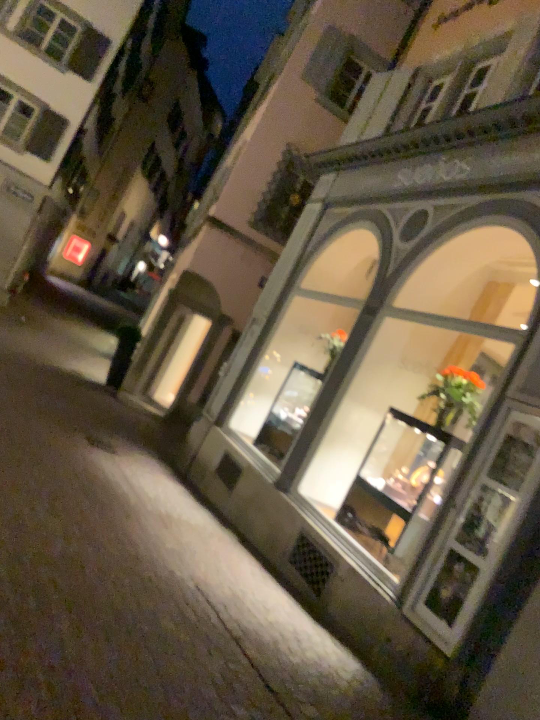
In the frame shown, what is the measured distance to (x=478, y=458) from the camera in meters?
4.06

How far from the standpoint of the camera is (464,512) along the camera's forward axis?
3.96 m

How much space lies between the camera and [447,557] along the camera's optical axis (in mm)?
3963

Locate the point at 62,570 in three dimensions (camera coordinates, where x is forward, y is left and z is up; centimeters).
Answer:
(333, 114, -120)

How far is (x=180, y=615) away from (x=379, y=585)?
1.59 m

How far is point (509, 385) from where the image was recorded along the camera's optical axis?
161 inches

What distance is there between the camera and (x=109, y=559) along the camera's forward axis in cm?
382

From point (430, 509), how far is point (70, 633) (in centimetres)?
279

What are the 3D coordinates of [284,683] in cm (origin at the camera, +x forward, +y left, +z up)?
(320, -8, -175)

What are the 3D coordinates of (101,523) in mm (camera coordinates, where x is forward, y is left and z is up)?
(4473, 1242, -1262)

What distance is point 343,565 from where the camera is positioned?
15.5ft

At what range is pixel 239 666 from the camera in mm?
3180

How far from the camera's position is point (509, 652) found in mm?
3422

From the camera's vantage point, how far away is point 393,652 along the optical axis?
388 cm
